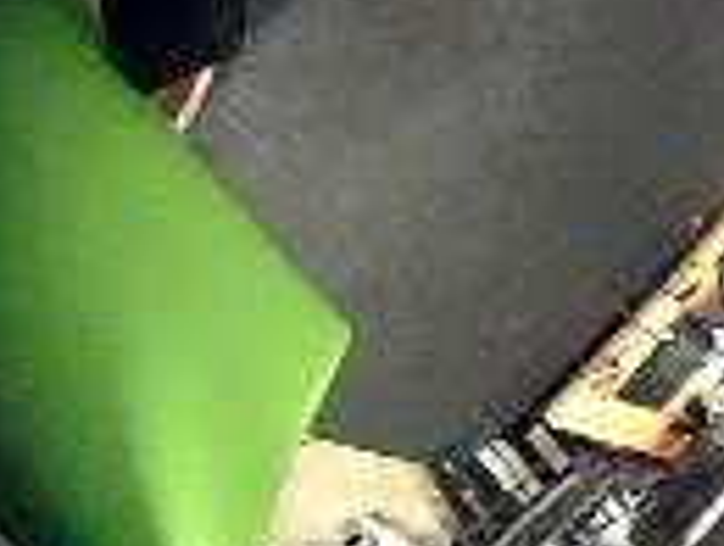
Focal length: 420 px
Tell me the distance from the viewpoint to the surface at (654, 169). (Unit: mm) I'd estimate 435mm.
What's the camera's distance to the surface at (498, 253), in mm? Looks like 447mm.
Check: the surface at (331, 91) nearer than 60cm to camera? Yes.
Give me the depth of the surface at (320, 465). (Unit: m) Approximately 1.998m.
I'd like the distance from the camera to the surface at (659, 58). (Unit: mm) Roughly 342mm.
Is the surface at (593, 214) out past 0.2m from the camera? Yes.
